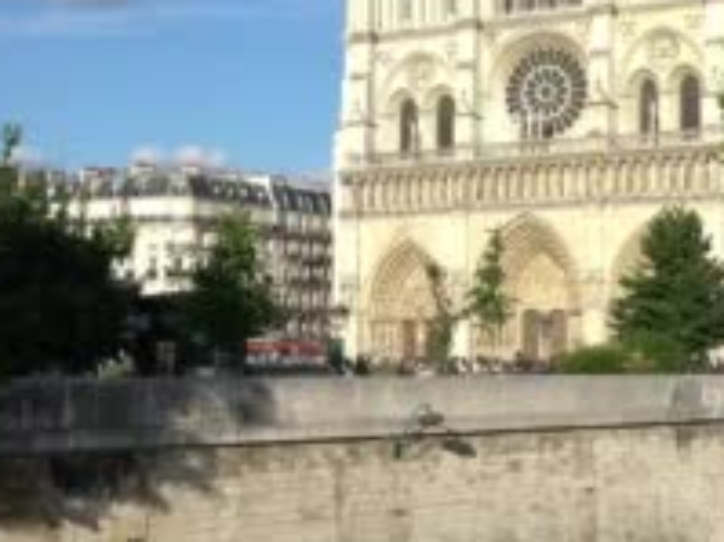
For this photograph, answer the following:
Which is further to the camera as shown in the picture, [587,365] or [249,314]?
[249,314]

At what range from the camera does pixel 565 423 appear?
25324 millimetres

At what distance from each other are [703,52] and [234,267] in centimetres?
2082

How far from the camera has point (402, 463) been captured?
2241 cm

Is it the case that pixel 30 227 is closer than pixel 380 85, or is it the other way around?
pixel 30 227

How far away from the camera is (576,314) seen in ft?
225

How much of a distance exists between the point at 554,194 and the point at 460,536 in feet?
155

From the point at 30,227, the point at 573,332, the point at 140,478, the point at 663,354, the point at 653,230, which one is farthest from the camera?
the point at 573,332

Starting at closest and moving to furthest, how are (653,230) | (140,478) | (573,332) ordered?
(140,478) < (653,230) < (573,332)

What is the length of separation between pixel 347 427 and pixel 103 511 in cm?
360

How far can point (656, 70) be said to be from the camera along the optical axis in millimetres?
67785

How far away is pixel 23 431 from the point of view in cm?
1802

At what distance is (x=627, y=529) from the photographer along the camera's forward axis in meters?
26.6

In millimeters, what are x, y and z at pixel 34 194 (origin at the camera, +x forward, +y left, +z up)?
(36061, 6096, 1437)

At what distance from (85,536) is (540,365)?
30.5 metres

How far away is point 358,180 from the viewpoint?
244 feet

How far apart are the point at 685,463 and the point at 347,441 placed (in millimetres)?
8135

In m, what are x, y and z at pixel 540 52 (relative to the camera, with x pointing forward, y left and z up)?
(71.86, -6.76, 8.27)

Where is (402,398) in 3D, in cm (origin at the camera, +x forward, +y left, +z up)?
(2228, -47, -148)

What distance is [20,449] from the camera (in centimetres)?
1799

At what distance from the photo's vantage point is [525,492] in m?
24.5

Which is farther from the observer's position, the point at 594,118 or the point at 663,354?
the point at 594,118

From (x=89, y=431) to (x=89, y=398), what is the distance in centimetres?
31
